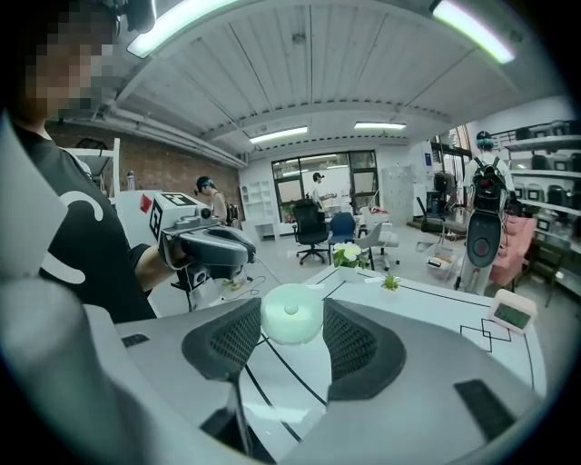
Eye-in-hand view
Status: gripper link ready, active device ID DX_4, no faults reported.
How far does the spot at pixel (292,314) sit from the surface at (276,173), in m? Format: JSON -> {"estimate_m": 4.6}
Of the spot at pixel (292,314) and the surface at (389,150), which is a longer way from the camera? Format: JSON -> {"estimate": "surface at (389,150)"}
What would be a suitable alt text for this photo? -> Fisheye view from a gripper over a white table in a bright workshop, with people and office chairs in the background.
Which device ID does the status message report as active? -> The active device ID is DX_4.
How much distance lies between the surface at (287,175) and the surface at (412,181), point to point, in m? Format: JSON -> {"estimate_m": 4.0}
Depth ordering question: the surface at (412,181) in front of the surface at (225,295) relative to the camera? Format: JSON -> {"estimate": false}
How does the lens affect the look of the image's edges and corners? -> The wide fisheye lens bends the scene and leaves the corners dark.
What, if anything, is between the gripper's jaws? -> A pale-green, rounded object is between the two dark, textured jaws.
